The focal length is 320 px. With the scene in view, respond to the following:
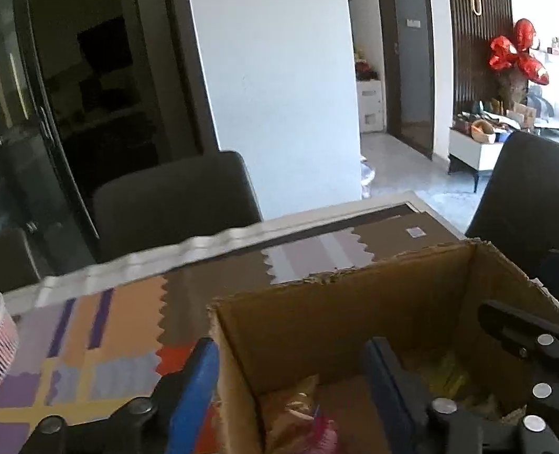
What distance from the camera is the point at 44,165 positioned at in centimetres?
124.6

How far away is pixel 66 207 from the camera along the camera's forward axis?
1.375 meters

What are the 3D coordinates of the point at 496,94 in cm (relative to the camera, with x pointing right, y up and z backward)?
(174.4, 115.1, -204.9)

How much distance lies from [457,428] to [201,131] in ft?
4.245

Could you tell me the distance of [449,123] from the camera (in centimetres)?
222.2

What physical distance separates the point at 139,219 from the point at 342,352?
0.556 meters

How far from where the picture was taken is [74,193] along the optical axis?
1327 millimetres

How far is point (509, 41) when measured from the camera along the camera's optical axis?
167.5 centimetres

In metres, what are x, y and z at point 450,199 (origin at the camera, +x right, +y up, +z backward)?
(1.198, 0.220, -2.052)

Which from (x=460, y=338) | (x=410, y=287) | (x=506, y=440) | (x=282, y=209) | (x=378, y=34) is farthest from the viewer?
(x=378, y=34)

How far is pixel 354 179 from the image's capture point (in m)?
1.471

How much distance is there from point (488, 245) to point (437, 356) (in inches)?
5.47

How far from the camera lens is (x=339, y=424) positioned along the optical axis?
0.258 m

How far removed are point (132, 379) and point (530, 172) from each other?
86.4 cm

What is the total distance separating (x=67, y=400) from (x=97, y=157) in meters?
1.493

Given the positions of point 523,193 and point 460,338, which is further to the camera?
point 523,193

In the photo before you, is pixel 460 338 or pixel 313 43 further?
pixel 313 43

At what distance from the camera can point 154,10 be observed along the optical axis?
1063 millimetres

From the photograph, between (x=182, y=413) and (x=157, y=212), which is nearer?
(x=182, y=413)

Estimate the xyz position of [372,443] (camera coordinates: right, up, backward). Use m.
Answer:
(0.084, -0.195, -0.236)

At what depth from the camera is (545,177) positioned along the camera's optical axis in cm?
54.2

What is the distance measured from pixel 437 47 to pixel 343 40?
150.3 cm

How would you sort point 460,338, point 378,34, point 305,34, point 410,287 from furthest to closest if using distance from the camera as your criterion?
point 378,34, point 305,34, point 460,338, point 410,287
